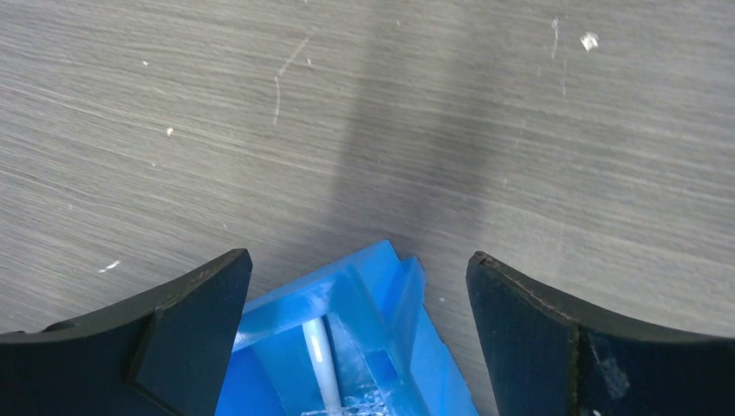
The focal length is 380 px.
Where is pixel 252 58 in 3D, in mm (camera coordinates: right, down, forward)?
(-69, -97, 235)

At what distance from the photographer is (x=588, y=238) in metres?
0.208

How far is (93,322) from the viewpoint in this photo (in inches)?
3.01

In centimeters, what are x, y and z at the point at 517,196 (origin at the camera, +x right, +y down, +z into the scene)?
(8.8, -0.9, 21.3)

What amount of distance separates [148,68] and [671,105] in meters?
0.313

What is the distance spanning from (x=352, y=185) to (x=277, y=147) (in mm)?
55

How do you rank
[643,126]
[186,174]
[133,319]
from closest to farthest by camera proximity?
[133,319] → [643,126] → [186,174]

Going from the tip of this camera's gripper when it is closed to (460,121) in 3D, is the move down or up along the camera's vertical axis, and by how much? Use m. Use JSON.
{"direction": "up", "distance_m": 0.070}

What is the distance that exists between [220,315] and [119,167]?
214mm

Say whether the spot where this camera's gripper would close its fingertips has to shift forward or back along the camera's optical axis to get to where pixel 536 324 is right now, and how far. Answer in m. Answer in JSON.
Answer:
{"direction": "back", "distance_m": 0.059}

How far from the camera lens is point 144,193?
10.72 inches

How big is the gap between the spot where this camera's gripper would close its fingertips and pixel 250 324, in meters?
0.055

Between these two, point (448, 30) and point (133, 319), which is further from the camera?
point (448, 30)

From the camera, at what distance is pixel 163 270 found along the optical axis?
28.0 cm

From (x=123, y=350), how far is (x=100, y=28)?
0.910 ft

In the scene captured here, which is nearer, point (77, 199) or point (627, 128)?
point (627, 128)

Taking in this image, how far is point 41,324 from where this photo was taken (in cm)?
32.1

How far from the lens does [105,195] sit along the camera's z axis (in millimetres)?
281

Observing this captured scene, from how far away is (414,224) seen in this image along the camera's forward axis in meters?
0.229

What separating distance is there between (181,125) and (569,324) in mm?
258

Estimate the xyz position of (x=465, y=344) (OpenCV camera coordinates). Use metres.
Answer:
(0.065, 0.083, 0.235)

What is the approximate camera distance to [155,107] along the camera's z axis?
0.844ft

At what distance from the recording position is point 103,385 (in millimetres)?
66

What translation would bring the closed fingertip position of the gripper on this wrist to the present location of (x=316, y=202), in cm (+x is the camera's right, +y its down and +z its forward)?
(-2.7, -2.5, 9.3)

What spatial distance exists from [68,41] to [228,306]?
264 mm

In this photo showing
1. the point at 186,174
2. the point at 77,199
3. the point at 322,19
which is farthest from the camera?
the point at 77,199

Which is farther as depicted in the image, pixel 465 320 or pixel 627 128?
pixel 465 320
